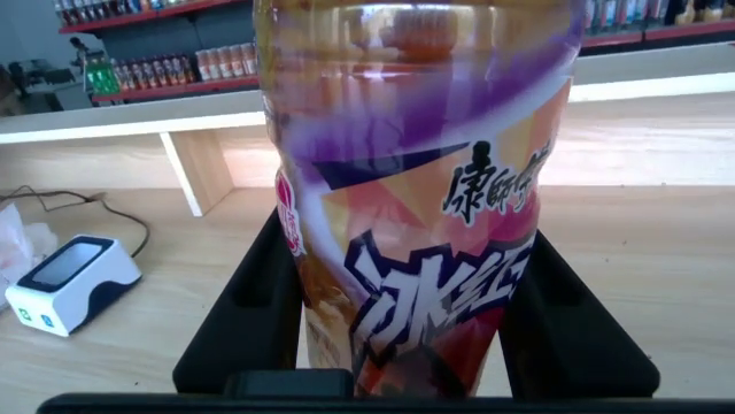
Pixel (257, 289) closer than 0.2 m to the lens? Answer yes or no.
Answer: yes
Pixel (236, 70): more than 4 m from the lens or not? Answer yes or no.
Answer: no
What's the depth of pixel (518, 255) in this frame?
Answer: around 0.079 m
